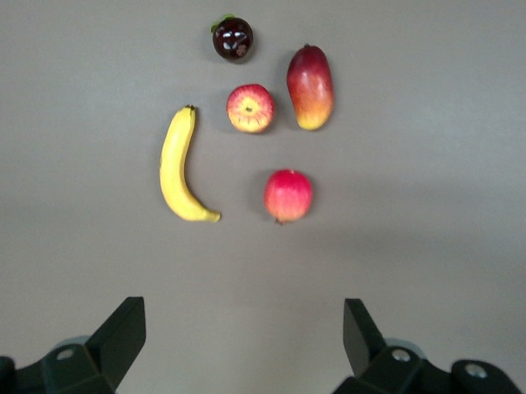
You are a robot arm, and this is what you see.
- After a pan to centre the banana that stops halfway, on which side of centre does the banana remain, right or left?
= left
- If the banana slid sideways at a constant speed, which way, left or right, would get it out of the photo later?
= right
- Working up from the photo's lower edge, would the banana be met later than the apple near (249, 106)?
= no
